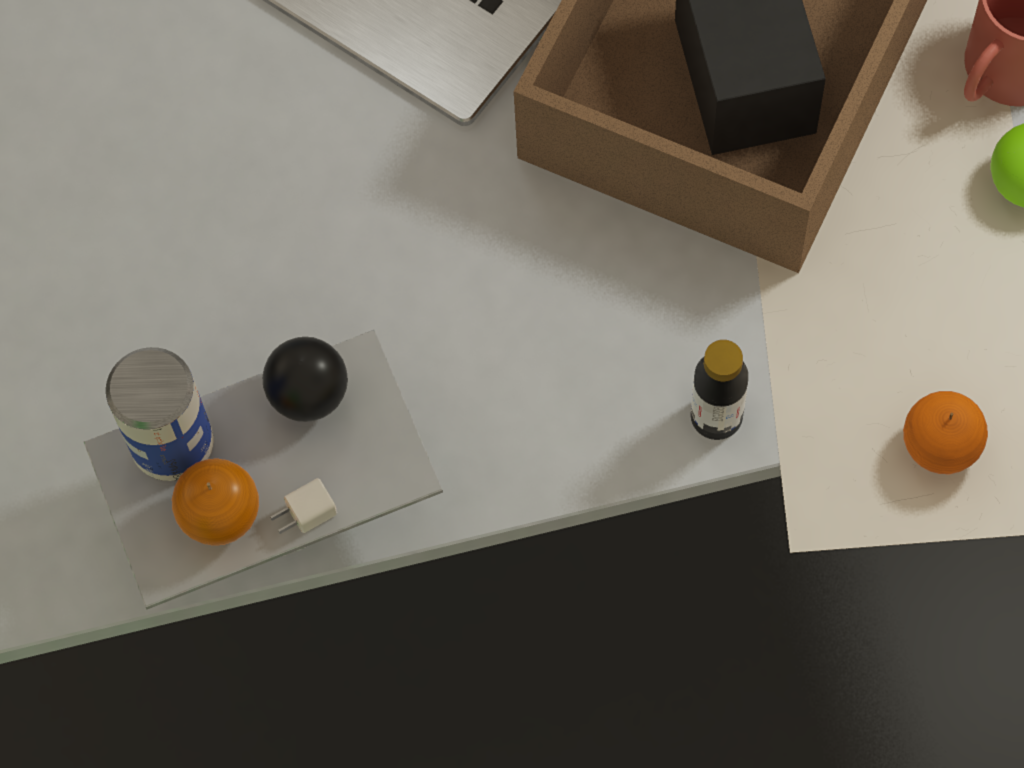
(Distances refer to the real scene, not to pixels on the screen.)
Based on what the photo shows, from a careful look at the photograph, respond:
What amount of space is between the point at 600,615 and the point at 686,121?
75.5 centimetres

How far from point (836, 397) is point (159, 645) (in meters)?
0.977

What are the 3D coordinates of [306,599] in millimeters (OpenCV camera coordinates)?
(-222, 233, 2875)

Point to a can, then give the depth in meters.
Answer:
[159, 412], 1.977 meters

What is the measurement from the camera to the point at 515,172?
2.264 metres

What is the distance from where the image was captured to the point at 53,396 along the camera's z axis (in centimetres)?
219.9

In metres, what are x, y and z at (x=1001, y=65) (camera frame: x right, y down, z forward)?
(0.409, -0.266, 2.220)

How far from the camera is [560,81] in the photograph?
7.387 ft

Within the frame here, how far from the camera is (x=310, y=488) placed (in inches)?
80.92

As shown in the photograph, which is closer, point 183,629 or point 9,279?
point 9,279

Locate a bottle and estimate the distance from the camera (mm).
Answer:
[719,391], 2080 mm

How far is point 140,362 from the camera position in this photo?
199.2 cm

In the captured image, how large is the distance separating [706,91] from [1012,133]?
0.255 m

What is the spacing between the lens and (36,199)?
2.268m

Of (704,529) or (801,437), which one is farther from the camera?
(704,529)

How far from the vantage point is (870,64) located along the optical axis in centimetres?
215.8

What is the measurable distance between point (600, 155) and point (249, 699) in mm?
903

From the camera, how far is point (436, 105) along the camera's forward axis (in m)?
2.279

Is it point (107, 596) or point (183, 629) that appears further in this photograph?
point (183, 629)
